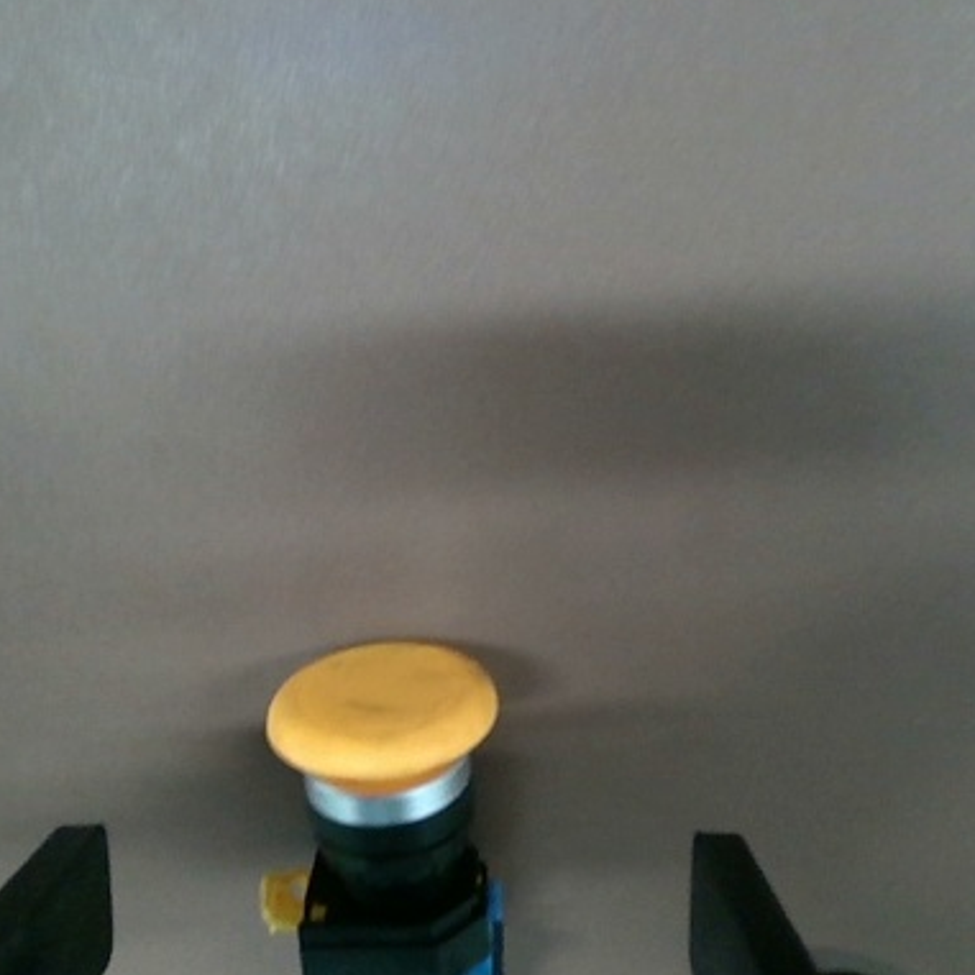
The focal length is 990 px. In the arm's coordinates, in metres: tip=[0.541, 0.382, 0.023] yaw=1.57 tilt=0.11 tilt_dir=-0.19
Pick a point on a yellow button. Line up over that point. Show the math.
Yellow button: pixel (374, 720)
Going straight down, the gripper lands at: (410, 850)
Gap right in the image ≈ -0.005 m
Gap up in the image ≈ 0.022 m
Image right, in the arm's axes = (cos(yaw), sin(yaw)) = (cos(1.57), sin(1.57)) = (0.001, 1.000)
Image up, in the arm's axes = (-sin(yaw), cos(yaw)) = (-1.000, 0.001)
Move = gap right × image right + gap up × image up = -0.005 × (0.001, 1.000) + 0.022 × (-1.000, 0.001) = (-0.022, -0.005) m
New position = tip + move = (0.541, 0.382) + (-0.022, -0.005) = (0.519, 0.377) m
Length of the move = √((-0.022)² + (-0.005)²) = 0.023 m
Lined up to begin with (within 0.02 m)? 0.023 ≥ 0.02, so no
